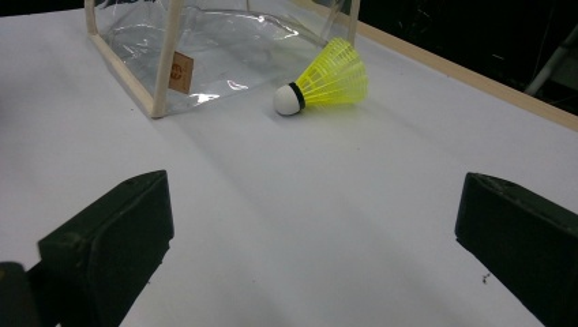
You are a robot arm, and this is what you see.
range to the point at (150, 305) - 6.0 in
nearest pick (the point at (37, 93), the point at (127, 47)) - the point at (37, 93)
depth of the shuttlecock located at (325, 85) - 10.3 in
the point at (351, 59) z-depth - 10.1 in
